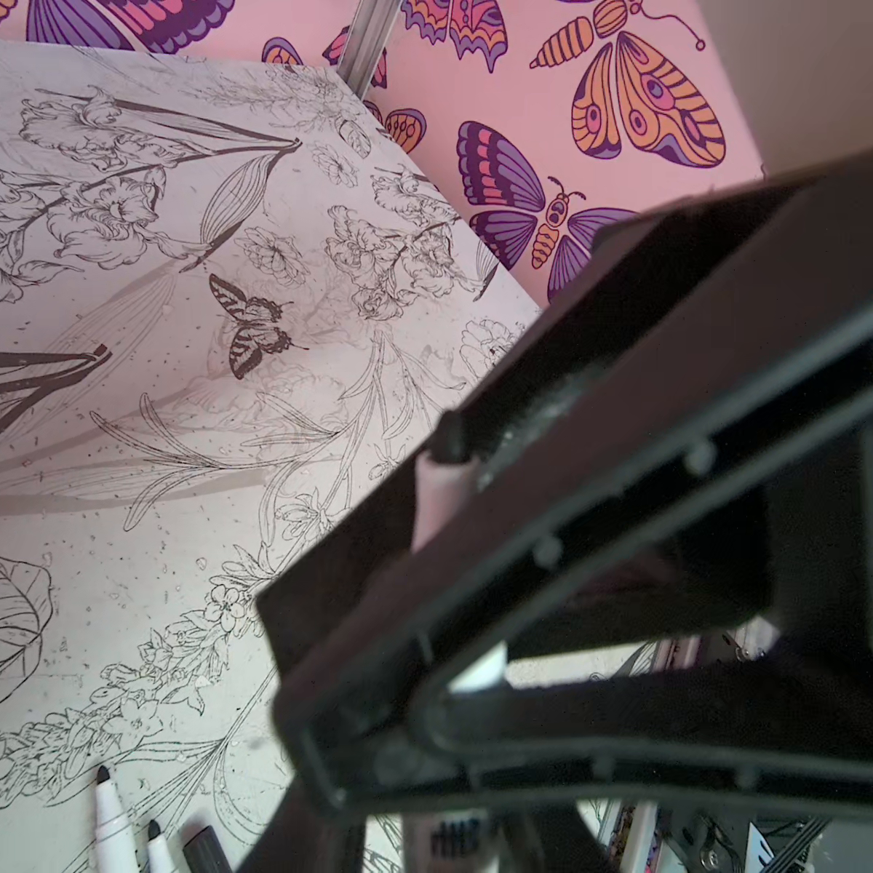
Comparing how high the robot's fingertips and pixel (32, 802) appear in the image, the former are higher.
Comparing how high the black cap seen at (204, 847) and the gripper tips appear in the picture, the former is lower.
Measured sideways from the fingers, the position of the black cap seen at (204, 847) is 0.096 m left.
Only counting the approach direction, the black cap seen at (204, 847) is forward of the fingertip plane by 0.056 m.
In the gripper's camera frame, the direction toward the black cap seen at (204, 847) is down.
